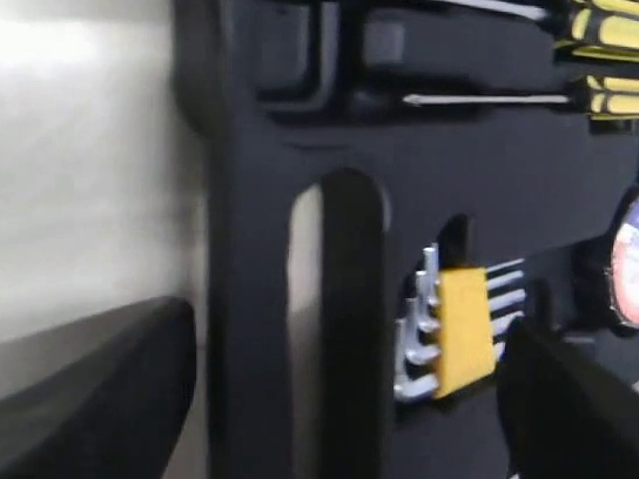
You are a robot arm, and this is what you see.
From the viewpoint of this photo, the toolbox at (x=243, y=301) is 10.9 centimetres away.
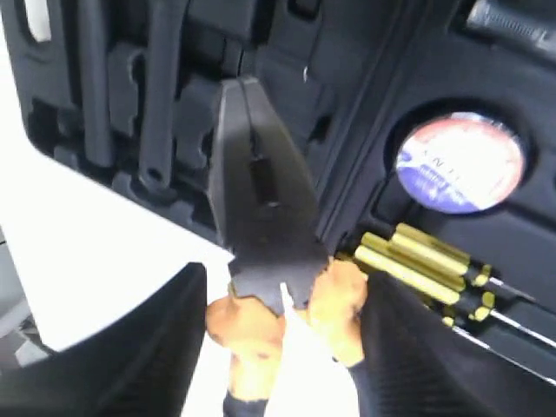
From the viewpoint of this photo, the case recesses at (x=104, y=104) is 25.8 centimetres away.
